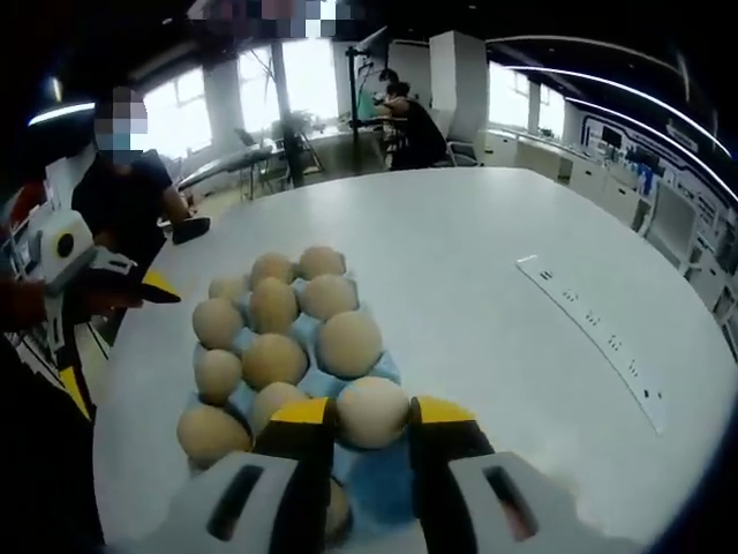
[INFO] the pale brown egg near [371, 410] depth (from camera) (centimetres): 9.9
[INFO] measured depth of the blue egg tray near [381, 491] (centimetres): 8.9
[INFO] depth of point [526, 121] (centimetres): 361.3
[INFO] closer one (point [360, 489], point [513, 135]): point [360, 489]
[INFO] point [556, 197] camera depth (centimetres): 49.1
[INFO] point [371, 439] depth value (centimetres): 9.6
